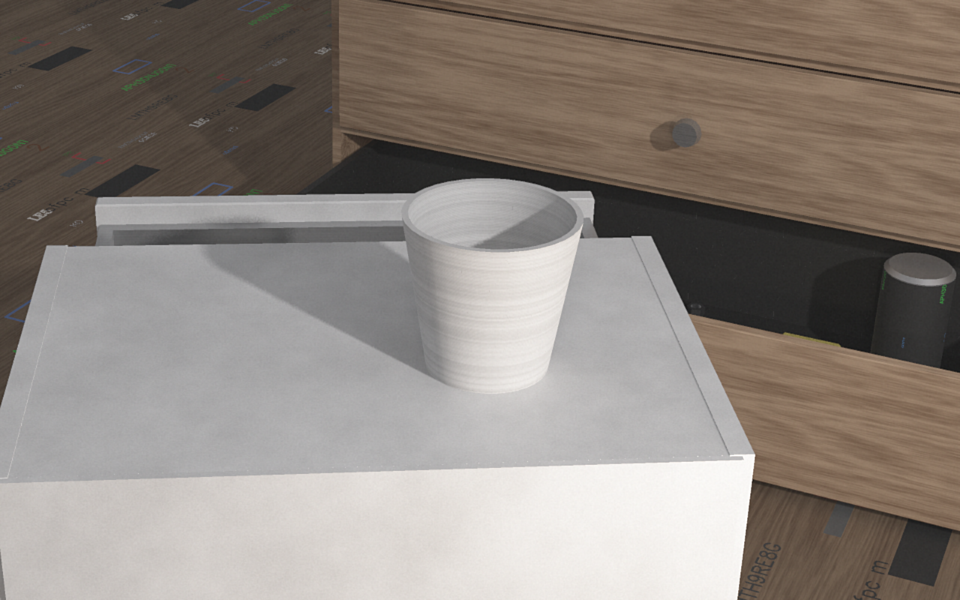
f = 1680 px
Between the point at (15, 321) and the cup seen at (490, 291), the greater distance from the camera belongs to the point at (15, 321).
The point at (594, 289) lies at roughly 852 millimeters from the camera.
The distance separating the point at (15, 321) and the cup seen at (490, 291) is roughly 1086 millimeters.
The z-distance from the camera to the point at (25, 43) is 2477 millimeters.
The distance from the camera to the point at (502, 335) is 735 millimeters.
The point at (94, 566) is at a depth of 699 millimeters.
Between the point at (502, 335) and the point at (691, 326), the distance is 124 millimeters.
